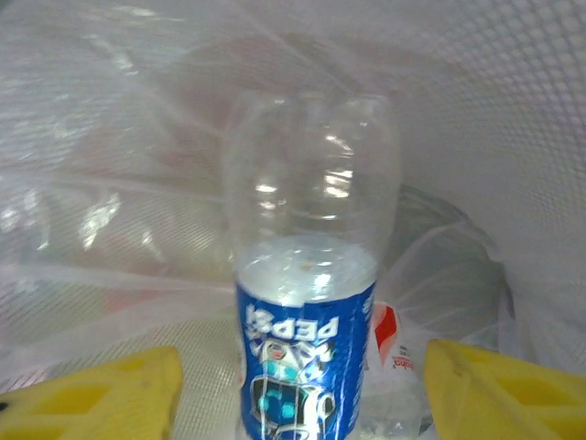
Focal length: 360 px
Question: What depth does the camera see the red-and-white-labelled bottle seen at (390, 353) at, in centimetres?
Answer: 21.7 cm

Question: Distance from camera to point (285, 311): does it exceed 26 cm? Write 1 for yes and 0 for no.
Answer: 0

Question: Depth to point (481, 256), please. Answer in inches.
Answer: 11.3 in

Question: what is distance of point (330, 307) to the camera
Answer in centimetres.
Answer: 12.2 cm

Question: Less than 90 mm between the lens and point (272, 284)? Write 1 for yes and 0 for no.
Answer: 0

